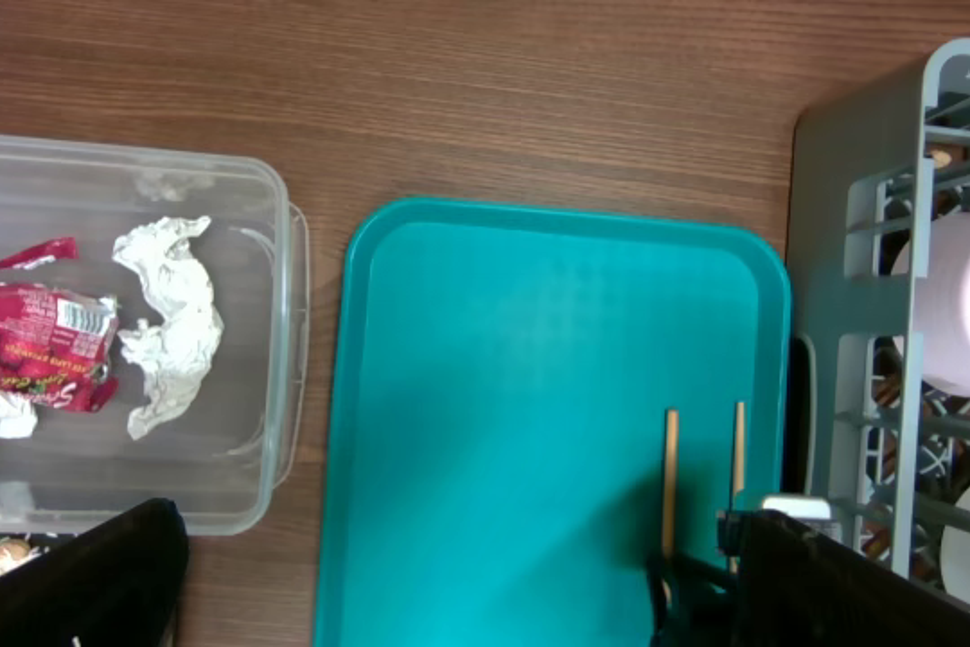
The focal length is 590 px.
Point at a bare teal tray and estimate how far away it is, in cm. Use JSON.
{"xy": [545, 322], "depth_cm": 40.0}
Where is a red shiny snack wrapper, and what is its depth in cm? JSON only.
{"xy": [26, 333], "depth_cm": 34.7}
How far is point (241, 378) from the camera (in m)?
0.38
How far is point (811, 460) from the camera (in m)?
0.38
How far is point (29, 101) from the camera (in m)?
0.38
